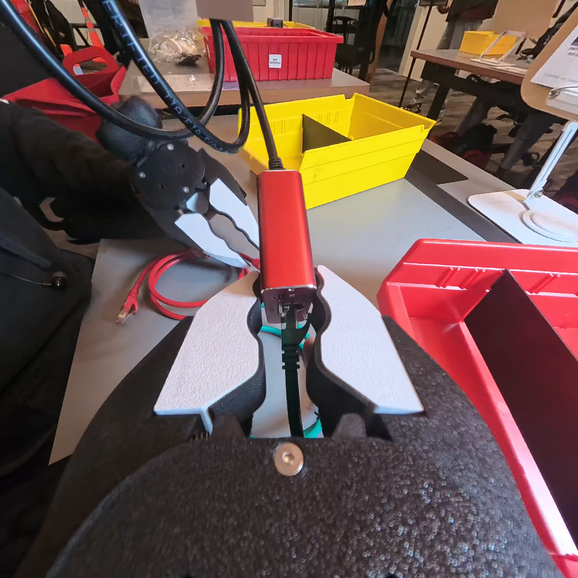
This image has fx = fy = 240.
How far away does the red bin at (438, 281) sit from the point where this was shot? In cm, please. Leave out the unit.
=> 23.9
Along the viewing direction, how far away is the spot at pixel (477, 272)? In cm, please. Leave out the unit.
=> 22.7
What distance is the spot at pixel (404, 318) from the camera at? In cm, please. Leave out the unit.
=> 21.9
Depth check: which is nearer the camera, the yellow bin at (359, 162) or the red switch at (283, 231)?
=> red switch
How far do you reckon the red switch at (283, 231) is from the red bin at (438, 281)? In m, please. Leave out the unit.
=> 0.200
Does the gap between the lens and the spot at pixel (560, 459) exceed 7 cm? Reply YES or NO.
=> YES
